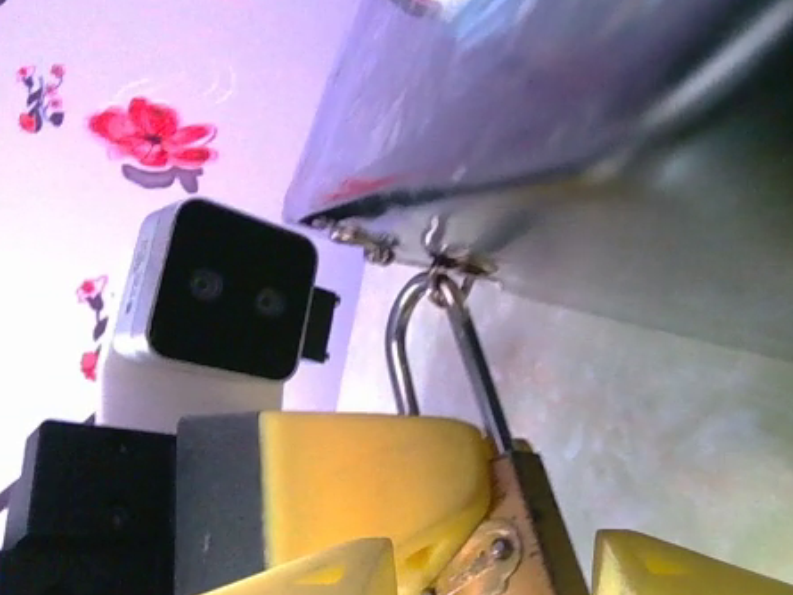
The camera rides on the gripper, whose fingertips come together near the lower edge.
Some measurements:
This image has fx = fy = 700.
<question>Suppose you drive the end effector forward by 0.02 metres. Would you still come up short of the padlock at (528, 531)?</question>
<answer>no</answer>
